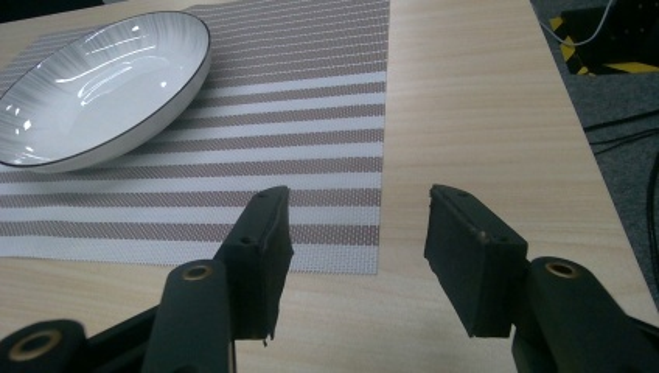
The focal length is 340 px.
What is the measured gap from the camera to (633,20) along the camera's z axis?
1.06m

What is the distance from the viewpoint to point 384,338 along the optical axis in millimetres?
145

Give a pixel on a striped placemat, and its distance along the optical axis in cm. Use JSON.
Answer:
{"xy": [311, 115], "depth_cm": 23.5}

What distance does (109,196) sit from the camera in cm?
23.2

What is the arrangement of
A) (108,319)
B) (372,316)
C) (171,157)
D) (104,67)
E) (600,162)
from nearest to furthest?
(372,316)
(108,319)
(171,157)
(104,67)
(600,162)

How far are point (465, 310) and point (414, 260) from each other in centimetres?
8.3

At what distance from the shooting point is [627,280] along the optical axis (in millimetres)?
138

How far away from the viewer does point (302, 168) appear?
209mm

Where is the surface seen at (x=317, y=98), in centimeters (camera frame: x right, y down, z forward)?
(-0.8, -6.3, 24.5)

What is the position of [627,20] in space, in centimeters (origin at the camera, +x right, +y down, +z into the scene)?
(94.9, -52.6, 107.1)

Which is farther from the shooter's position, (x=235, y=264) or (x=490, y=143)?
(x=490, y=143)

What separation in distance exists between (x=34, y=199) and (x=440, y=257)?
0.29 m

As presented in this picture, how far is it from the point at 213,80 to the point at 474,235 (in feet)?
0.89

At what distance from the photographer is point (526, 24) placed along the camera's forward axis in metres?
0.24

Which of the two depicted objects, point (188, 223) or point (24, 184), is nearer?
point (188, 223)

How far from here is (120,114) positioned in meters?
0.29

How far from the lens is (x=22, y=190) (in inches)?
10.12
